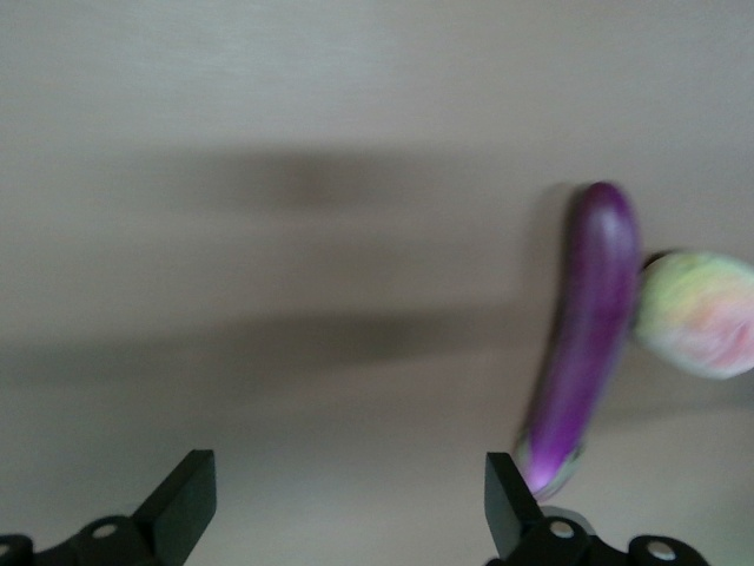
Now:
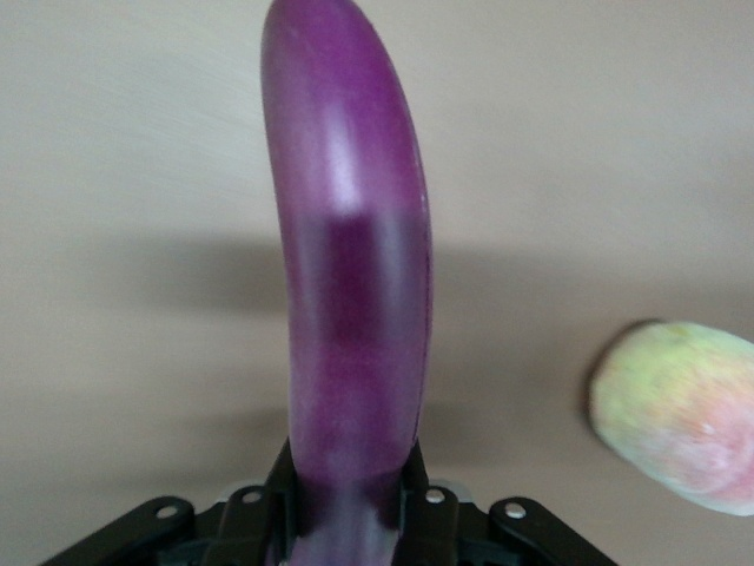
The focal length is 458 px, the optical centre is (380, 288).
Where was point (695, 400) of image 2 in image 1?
[699, 306]
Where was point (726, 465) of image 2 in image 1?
[720, 344]
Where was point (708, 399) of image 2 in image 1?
[708, 305]
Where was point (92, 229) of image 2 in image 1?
[284, 233]
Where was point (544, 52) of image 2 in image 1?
[592, 64]
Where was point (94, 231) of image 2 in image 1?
[286, 234]
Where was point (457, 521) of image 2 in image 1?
on the gripper
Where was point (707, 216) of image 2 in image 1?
[710, 169]
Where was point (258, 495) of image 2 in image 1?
on the gripper
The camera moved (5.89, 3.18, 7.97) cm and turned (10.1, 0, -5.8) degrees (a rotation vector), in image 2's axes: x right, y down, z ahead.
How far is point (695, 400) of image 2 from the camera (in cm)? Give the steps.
Match in image 1: (699, 306)
Lens distortion: small
Corrected for the turn = (699, 306) rotated by (-10.1, 0, 5.8) degrees = (701, 422)
Parallax in y = 422 − 400 = 22 px
Pixels from centre = 422 − 288 = 134 px
Depth = (focal length × move down − pixels from centre × move ahead) / parallax = (458 × 3.18 − 134 × 7.97) / 22 = (1456.44 − 1067.98) / 22 = 388.46 / 22 = 17.7 cm
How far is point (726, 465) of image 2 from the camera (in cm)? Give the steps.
Match in image 1: (720, 344)
Lens distortion: small
Corrected for the turn = (720, 344) rotated by (-10.1, 0, 5.8) degrees = (724, 465)
Parallax in x = 724 − 726 = -2 px, too small to triangulate
Estimated depth ≈ 17.0 cm
